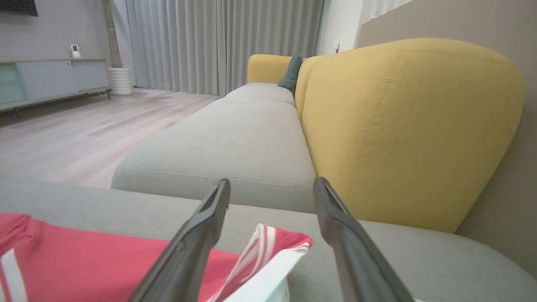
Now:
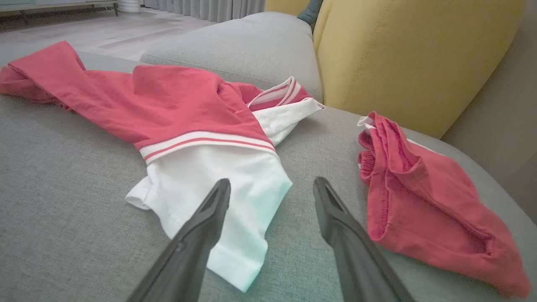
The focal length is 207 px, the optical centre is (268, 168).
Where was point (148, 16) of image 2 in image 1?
[140, 96]
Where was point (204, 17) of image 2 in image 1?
[192, 91]
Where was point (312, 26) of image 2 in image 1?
[292, 92]
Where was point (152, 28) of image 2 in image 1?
[143, 108]
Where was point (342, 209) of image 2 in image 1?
on the gripper
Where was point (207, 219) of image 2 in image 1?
on the gripper
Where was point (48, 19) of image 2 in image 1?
[40, 110]
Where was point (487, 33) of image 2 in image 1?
[493, 118]
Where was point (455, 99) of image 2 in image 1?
[471, 185]
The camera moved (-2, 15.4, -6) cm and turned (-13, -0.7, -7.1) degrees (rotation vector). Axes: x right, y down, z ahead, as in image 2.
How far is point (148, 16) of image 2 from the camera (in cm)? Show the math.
In image 1: (140, 96)
Lens distortion: small
With the camera's turn undone = (140, 96) rotated by (13, 0.7, 7.1) degrees = (142, 21)
Shift in x = 142 − 148 = -6 px, too small to triangulate
Estimated depth ≈ 269.8 cm
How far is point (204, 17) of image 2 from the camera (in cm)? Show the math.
In image 1: (192, 91)
Lens distortion: small
With the camera's turn undone = (192, 91) rotated by (13, 0.7, 7.1) degrees = (200, 22)
Shift in y = 22 − 17 = 5 px, too small to triangulate
Estimated depth ≈ 317.2 cm
